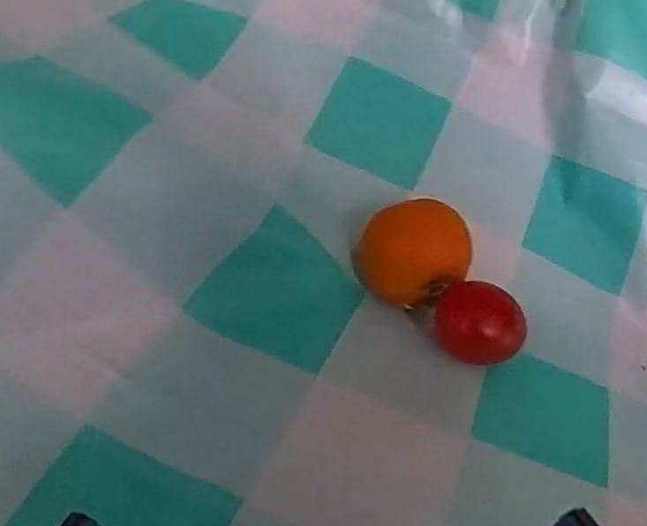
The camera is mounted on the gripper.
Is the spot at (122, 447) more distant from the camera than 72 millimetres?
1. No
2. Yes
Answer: 2.
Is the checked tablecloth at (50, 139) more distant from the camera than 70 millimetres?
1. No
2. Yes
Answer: 2.
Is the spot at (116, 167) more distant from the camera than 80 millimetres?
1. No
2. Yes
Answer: 2.
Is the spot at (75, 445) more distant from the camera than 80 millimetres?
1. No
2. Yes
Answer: 2.
